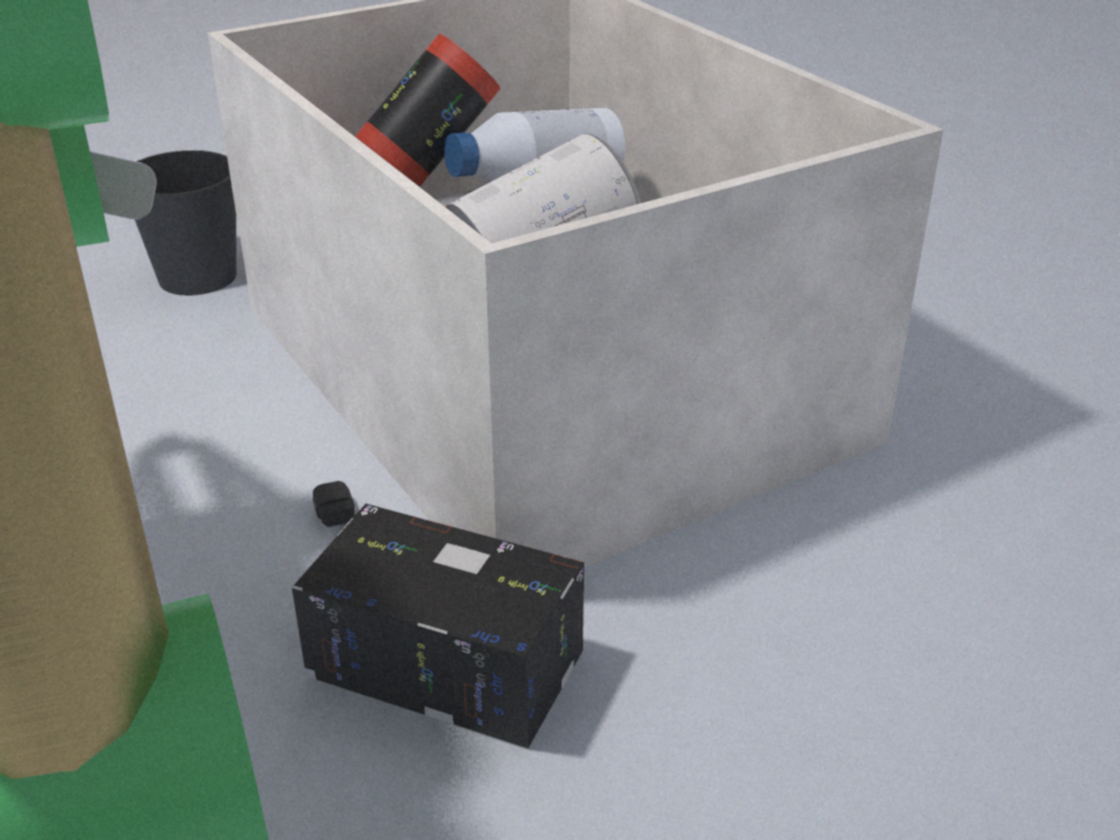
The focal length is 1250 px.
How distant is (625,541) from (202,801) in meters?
0.437

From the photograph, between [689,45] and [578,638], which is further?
[689,45]

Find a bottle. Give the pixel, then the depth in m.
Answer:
(428, 109), 0.874 m

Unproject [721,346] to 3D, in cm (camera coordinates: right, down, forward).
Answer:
(9.1, -4.1, 70.6)

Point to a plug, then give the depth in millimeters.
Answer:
[333, 503], 765 millimeters

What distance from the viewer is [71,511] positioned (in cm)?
30.1

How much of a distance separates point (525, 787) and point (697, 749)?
0.088 meters

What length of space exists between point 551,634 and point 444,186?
0.512 m

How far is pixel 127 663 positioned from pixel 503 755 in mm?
322

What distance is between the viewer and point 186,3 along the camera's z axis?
5.578 ft

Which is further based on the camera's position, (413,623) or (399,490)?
(399,490)

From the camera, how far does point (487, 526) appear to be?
690 millimetres

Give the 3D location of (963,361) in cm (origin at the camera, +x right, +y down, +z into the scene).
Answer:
(29.9, -4.3, 92.7)

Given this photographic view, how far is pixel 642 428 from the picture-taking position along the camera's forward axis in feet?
2.311

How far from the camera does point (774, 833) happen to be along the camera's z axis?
1.904ft

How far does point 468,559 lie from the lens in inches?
25.32

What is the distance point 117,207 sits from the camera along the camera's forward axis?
61.1 centimetres

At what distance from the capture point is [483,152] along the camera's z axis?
34.56 inches

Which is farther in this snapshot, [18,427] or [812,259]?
[812,259]
